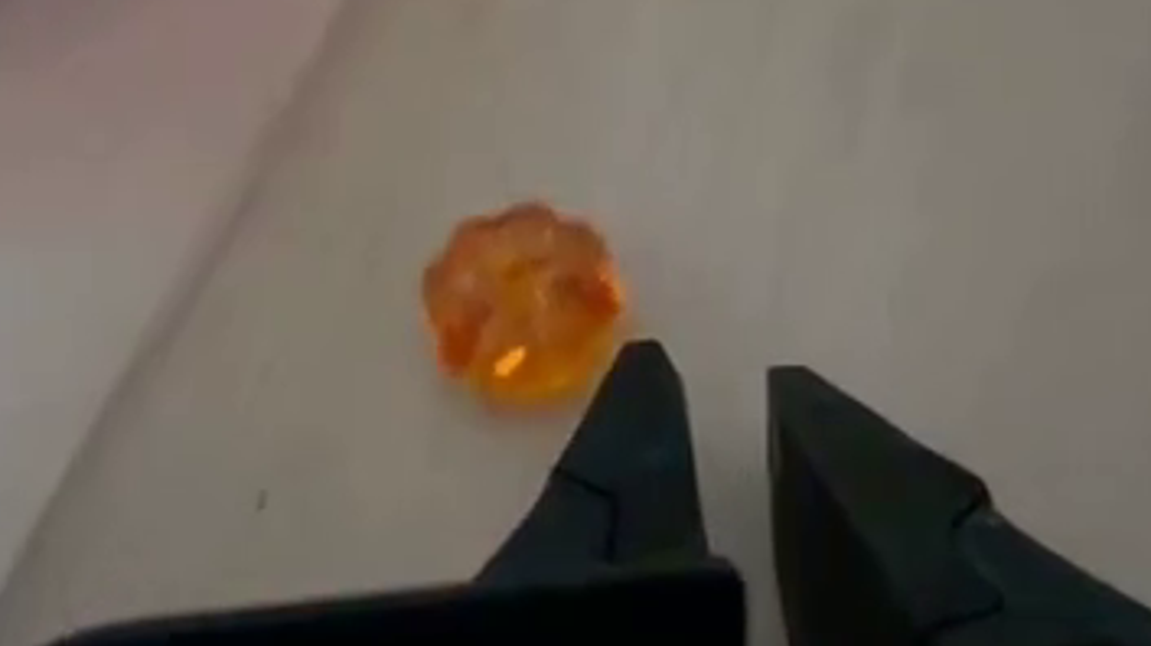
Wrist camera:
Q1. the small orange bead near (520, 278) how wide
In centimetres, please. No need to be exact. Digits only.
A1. 2

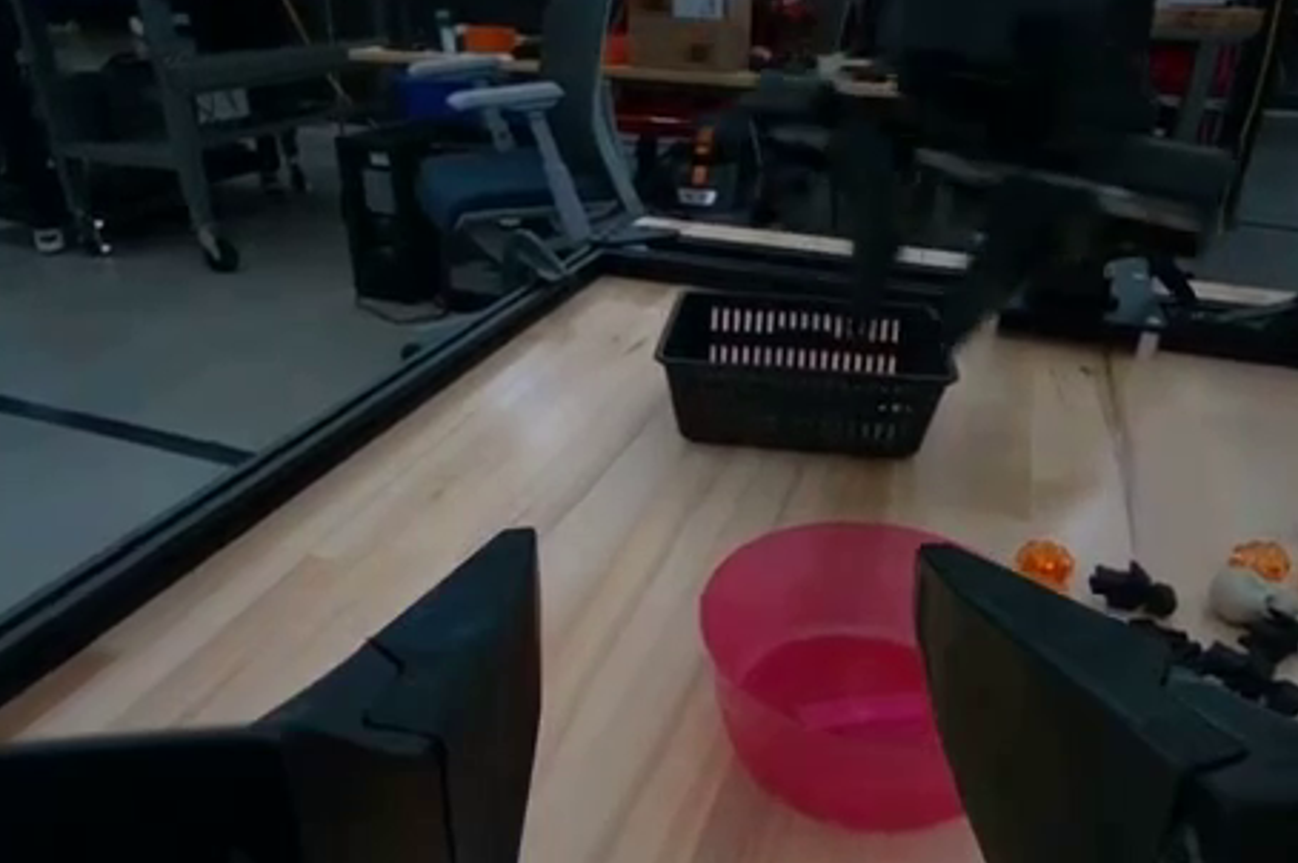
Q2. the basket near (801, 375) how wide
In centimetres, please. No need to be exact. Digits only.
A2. 15

